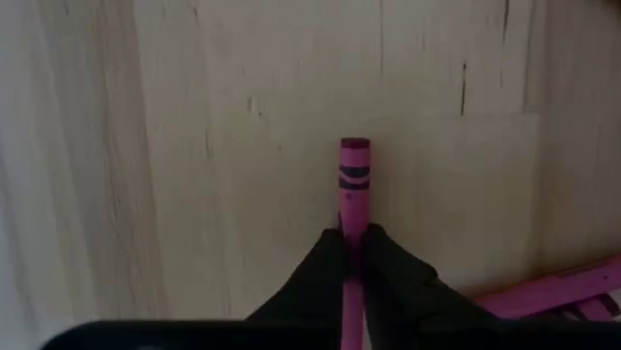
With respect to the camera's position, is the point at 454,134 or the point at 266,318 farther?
the point at 454,134

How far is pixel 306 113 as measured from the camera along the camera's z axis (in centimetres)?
9.8

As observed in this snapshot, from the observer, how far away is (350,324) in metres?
0.102

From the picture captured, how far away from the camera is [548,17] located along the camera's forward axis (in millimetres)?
87

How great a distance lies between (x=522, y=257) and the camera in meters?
0.099

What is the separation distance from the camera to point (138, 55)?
0.100 metres

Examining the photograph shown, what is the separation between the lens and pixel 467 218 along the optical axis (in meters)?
0.099

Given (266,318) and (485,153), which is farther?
(485,153)

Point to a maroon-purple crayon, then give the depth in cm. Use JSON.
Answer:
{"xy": [352, 169], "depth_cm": 9.4}

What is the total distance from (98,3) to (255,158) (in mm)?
57

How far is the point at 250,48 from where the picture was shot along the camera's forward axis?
0.316ft

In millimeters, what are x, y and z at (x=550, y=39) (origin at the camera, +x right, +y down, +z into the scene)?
(60, -34, 88)

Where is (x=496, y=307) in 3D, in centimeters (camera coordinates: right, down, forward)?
(5.1, 3.7, 9.7)

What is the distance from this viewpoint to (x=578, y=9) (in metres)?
0.086

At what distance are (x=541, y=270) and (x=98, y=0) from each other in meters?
0.142

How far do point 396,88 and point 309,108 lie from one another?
0.076 ft

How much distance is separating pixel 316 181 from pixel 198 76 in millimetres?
42
